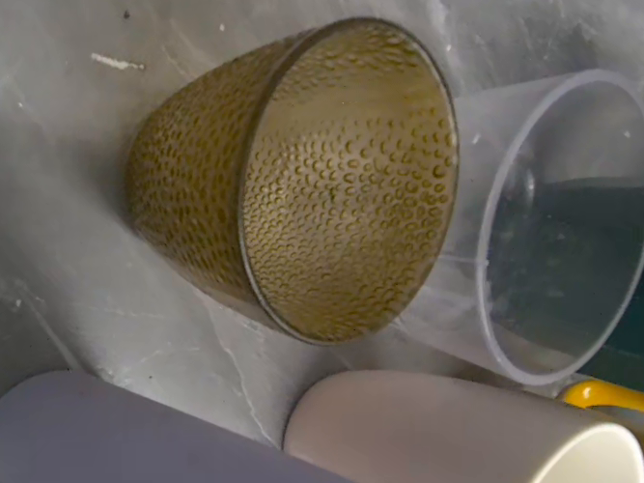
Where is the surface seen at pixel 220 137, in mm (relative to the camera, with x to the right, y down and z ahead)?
(-25, -22, 156)

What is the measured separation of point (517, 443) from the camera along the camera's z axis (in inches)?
8.59

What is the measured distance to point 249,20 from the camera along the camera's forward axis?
0.24 meters

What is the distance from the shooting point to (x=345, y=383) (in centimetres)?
27.8

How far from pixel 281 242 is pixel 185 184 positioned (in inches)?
2.63

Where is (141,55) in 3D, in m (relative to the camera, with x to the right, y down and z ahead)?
(-0.059, -0.056, 0.212)

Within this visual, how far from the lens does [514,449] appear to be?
216 millimetres

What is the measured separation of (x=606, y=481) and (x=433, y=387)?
6.0cm

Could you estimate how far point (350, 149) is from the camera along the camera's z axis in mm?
219

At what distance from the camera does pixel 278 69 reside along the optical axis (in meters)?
0.15

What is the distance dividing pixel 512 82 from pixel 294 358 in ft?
0.52

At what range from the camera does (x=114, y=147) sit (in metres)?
0.21

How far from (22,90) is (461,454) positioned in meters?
0.17

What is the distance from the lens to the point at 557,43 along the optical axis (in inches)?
14.41

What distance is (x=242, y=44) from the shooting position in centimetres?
24.0

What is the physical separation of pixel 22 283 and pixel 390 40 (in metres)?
0.12

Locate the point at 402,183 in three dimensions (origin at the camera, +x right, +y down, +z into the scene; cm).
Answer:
(2.0, -1.5, 20.9)
